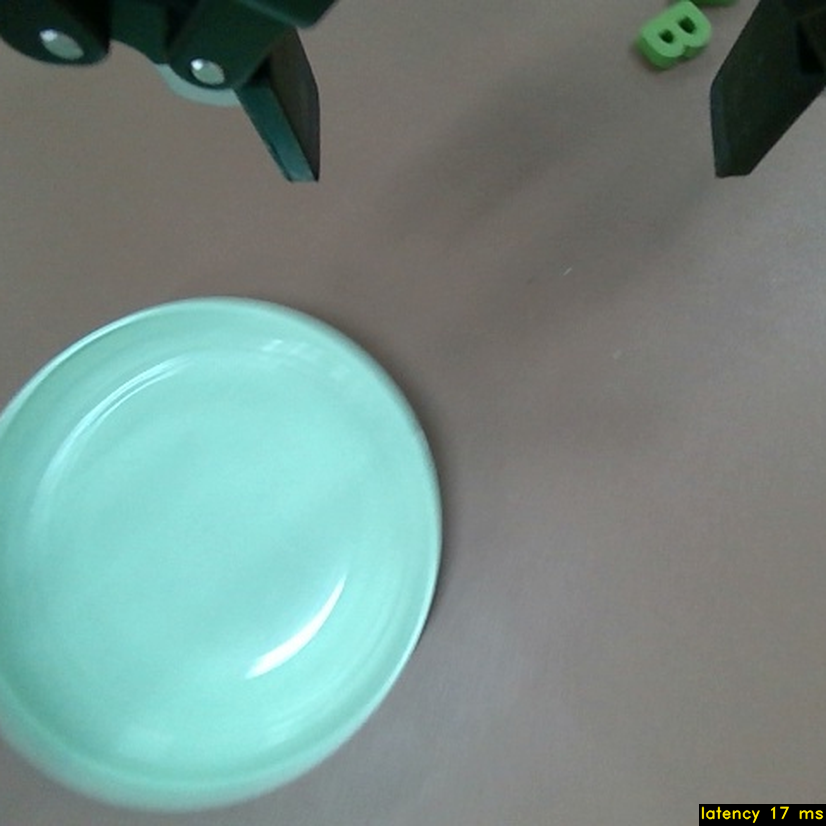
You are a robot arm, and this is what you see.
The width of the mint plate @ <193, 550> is 199 mm.
